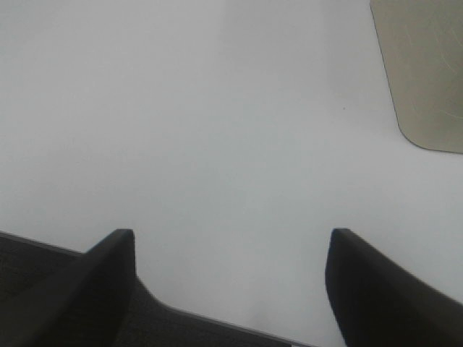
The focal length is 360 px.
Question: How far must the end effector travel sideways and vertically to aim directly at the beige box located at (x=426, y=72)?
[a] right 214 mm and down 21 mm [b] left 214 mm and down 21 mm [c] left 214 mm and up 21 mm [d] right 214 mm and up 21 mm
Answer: d

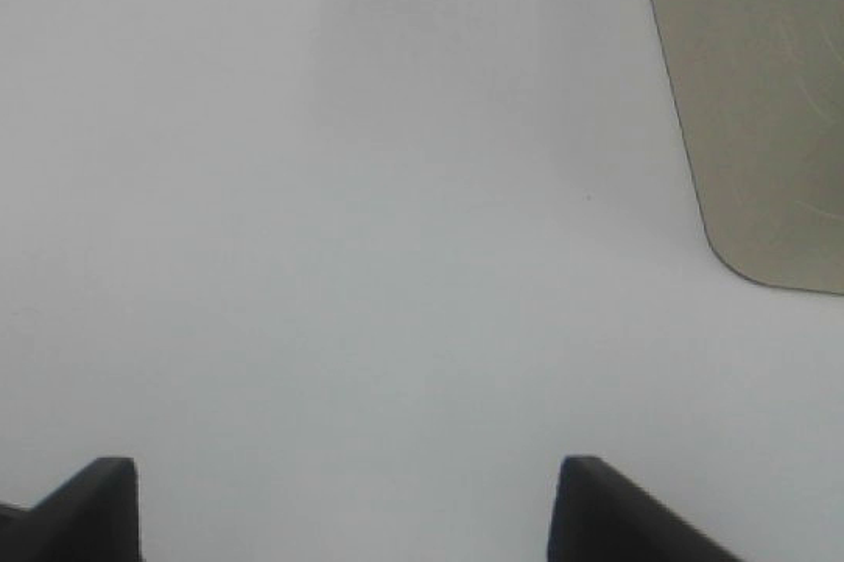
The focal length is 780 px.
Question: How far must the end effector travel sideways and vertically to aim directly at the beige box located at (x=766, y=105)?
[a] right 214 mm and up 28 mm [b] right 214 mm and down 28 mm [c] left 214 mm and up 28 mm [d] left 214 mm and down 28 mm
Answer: a

